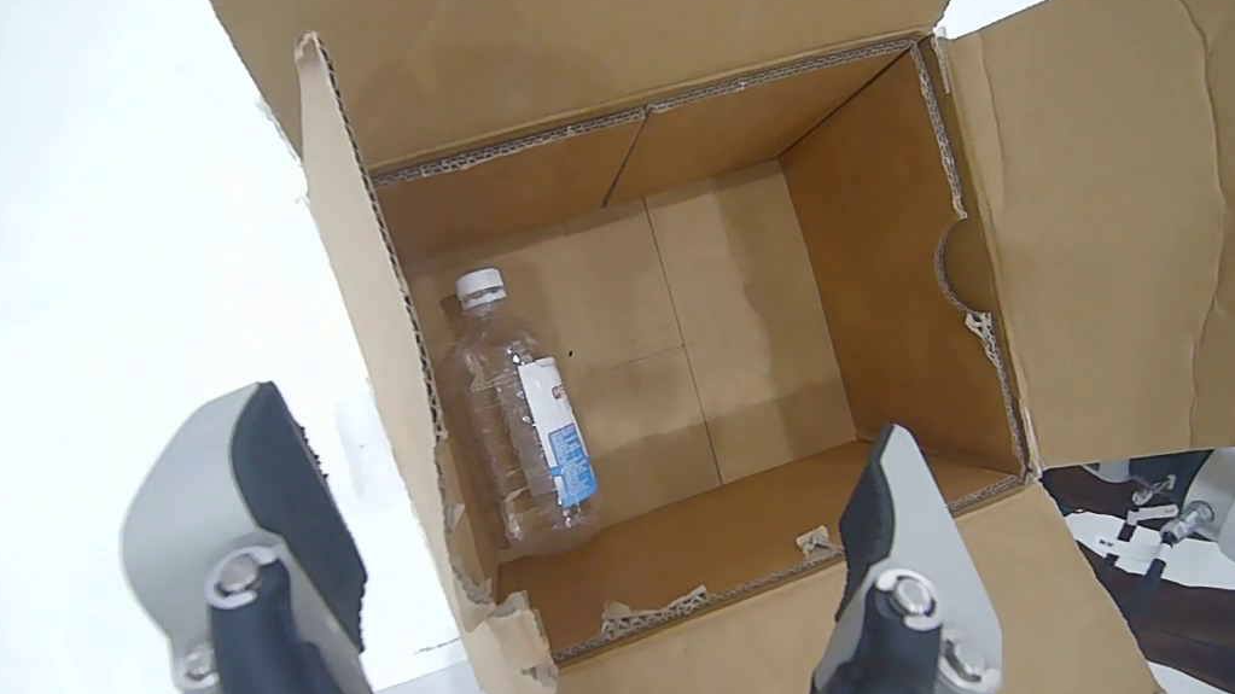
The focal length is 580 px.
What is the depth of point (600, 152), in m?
0.300
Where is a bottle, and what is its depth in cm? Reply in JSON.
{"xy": [499, 382], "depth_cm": 35.2}
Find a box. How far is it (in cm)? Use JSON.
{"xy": [623, 18], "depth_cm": 22.4}
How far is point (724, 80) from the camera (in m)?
0.265
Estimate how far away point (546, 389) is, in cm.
36.0
